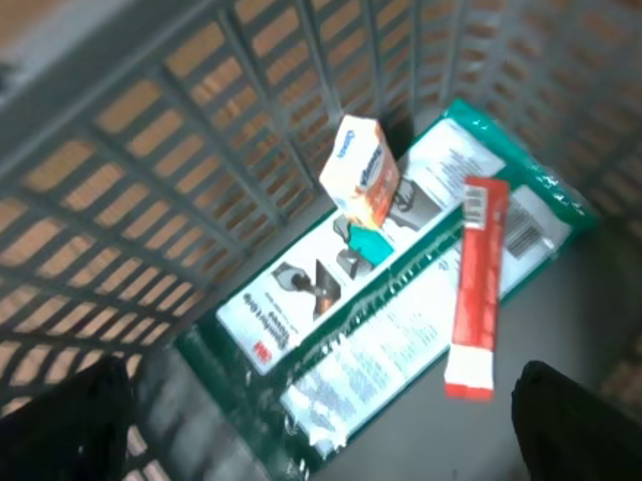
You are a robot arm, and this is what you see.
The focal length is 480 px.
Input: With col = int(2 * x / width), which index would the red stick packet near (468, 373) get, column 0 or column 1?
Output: column 1
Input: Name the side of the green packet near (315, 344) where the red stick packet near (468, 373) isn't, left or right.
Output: left
